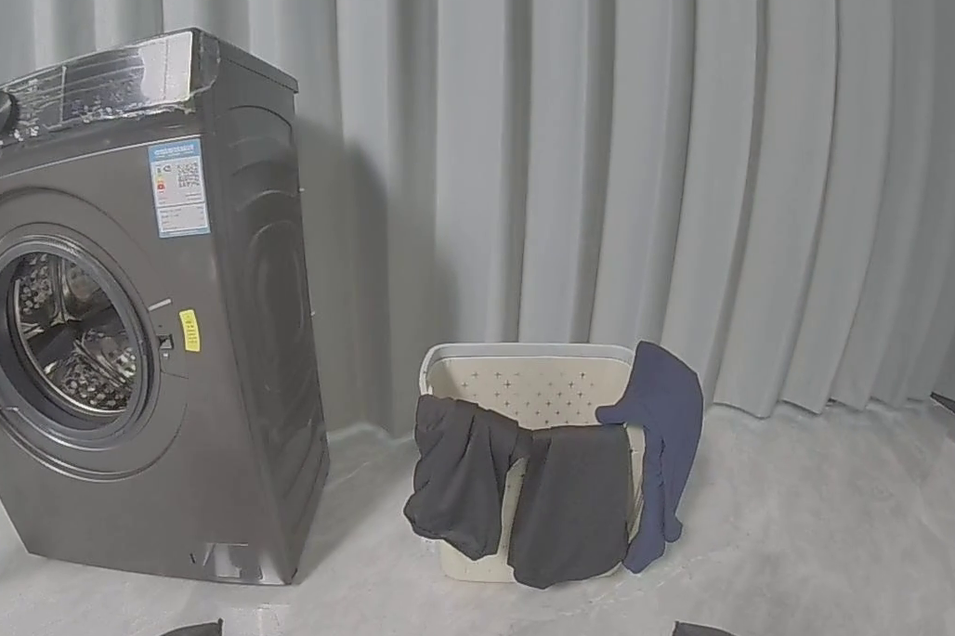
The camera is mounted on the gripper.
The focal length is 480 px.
Query: Does the grey garment at (573, 508) measure less than 0.3 m in width?
Result: Yes.
Query: To reach the grey garment at (573, 508), which way would the washing machine at (84, 295) need to slide across the image, right or left?
Result: right
Query: To be placed on the grey garment at (573, 508), does the washing machine at (84, 295) have to go down or up in the frame?
Result: down
